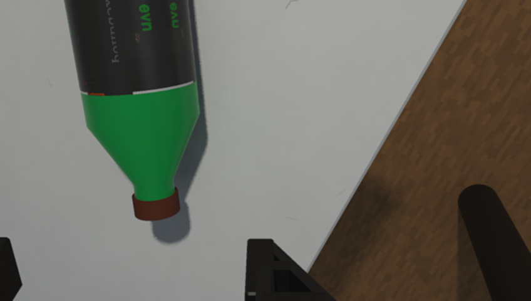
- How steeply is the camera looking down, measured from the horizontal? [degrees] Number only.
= 68
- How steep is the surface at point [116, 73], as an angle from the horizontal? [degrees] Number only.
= 7
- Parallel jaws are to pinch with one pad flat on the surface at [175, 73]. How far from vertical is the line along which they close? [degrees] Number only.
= 64
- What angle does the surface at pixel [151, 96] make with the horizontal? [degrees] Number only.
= 36
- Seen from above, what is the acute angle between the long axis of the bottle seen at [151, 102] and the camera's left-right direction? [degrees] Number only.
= 86
